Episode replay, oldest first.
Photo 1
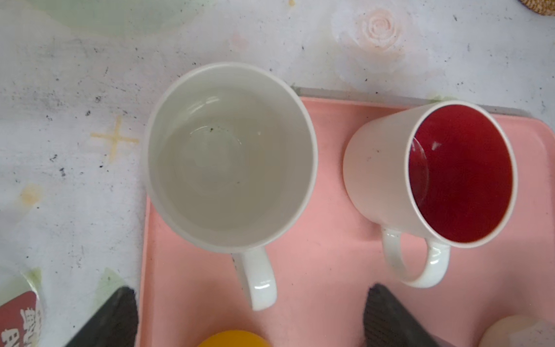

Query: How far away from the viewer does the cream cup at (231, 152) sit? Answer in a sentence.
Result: Measured from the camera, the cream cup at (231, 152) is 9.5in away.
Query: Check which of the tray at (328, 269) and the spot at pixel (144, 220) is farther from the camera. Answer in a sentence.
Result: Looking at the tray at (328, 269) and the spot at pixel (144, 220), the one further back is the tray at (328, 269).
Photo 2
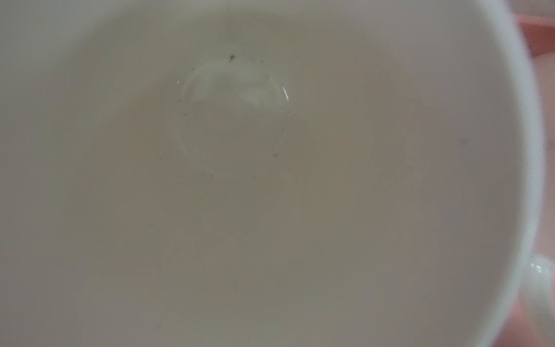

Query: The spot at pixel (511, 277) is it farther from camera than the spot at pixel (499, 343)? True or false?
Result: false
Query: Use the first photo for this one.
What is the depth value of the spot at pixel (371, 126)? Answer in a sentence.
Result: Seen from the camera, the spot at pixel (371, 126) lies at a depth of 10.1in.
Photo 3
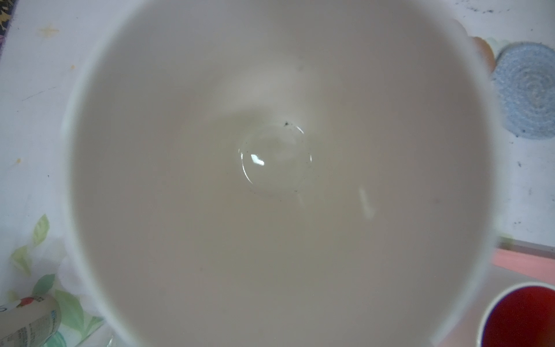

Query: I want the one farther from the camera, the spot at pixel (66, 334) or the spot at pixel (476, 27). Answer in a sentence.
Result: Of the spot at pixel (66, 334) and the spot at pixel (476, 27), the one sitting further away is the spot at pixel (476, 27).
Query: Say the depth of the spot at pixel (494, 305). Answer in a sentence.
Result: The distance from the camera to the spot at pixel (494, 305) is 5.0in.
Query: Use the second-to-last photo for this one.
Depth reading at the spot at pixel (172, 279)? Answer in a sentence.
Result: The range from the camera to the spot at pixel (172, 279) is 3.2in.
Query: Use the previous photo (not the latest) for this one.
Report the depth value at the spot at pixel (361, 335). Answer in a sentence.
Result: The camera depth at the spot at pixel (361, 335) is 2.5in.
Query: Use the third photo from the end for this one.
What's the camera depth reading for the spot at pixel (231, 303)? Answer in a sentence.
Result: The spot at pixel (231, 303) has a depth from the camera of 10.0in.
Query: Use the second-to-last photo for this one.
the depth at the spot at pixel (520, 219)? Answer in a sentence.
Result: The spot at pixel (520, 219) lies at roughly 1.9in from the camera.
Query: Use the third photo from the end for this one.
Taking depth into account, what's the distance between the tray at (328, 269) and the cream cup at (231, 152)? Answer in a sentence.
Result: As the crow flies, the tray at (328, 269) to the cream cup at (231, 152) is 4.6in.
